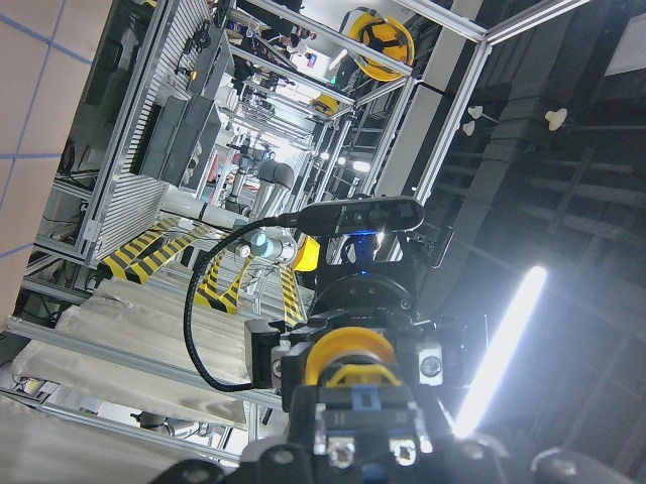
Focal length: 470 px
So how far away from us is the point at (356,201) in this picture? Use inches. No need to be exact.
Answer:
13 inches.
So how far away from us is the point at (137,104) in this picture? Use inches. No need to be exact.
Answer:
67 inches.
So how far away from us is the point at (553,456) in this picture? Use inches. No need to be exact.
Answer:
4 inches.
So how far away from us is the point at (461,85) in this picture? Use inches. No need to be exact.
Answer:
48 inches.
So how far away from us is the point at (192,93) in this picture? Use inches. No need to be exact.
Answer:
88 inches.
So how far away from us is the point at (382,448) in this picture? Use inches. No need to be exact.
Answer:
5 inches.
